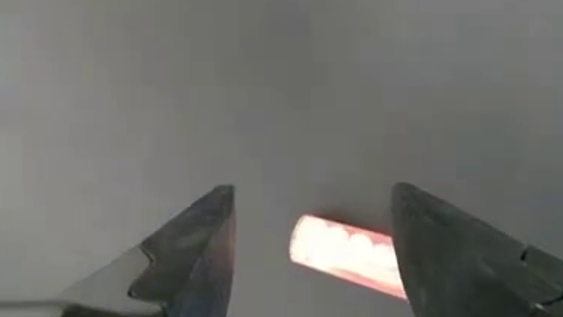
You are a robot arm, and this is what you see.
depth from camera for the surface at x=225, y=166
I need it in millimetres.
Roughly 257 mm from the viewpoint.
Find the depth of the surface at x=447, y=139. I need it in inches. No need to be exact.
The surface at x=447, y=139 sits about 8 in away.
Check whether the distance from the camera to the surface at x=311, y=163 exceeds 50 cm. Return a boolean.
False
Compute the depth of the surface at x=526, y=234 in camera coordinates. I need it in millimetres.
The depth is 206 mm.
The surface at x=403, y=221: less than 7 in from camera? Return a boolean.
True
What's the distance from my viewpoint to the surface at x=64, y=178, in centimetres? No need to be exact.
It's 30 cm away.
